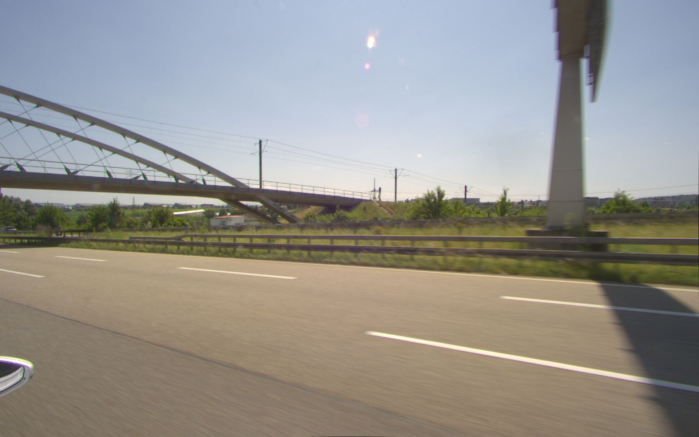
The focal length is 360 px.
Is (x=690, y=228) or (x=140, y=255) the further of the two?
(x=140, y=255)

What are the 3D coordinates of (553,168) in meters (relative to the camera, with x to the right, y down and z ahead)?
(7.58, -2.03, 13.28)

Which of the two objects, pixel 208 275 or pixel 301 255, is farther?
pixel 301 255

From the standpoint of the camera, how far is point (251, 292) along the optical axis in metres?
8.47

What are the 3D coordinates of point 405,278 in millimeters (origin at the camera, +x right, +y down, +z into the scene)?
(1733, 1584, 11152)

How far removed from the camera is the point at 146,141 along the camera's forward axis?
38.4 metres

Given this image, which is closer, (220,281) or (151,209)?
(220,281)

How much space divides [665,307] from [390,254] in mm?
8772

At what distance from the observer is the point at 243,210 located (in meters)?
57.5

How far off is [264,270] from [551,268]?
9.78 meters

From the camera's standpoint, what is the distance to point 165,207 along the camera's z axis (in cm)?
6063

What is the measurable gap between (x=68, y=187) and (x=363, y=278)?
43035mm

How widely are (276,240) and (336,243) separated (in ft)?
15.9

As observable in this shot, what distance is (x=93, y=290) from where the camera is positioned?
872cm

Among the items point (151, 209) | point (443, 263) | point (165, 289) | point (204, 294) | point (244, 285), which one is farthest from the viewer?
point (151, 209)

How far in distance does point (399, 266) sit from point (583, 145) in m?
7.78

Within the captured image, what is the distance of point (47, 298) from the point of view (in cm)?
775

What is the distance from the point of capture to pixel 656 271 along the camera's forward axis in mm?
10427

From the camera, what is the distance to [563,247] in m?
12.9

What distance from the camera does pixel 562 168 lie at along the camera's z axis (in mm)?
13155

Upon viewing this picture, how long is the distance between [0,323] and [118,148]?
46.7 meters

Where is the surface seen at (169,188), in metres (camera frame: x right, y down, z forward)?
(-20.07, -3.97, 39.75)

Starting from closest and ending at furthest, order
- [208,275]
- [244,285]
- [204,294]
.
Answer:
[204,294] → [244,285] → [208,275]
